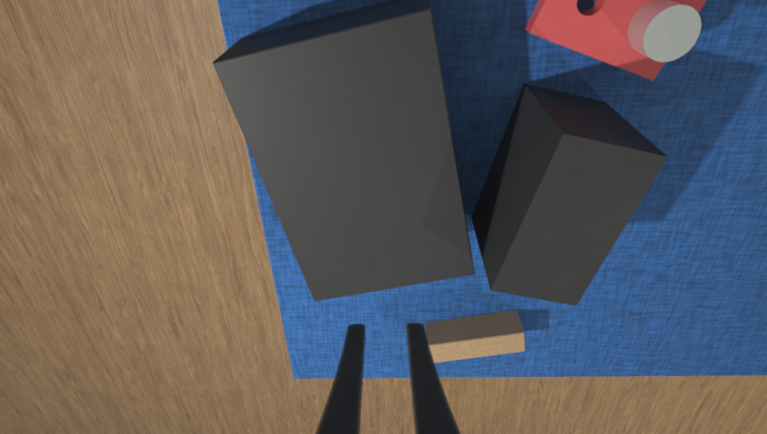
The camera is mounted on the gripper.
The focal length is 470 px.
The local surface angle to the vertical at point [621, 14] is 90 deg.
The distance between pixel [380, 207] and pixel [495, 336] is 20.6 cm.
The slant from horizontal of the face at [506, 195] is 90 deg.
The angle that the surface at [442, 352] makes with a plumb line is 90 deg.
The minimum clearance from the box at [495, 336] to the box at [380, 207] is 11.1 cm.
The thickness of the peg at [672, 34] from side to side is 3.5 cm.
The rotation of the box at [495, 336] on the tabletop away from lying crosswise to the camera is 12 deg.
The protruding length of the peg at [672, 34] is 2.4 cm.
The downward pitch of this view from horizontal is 57 deg.
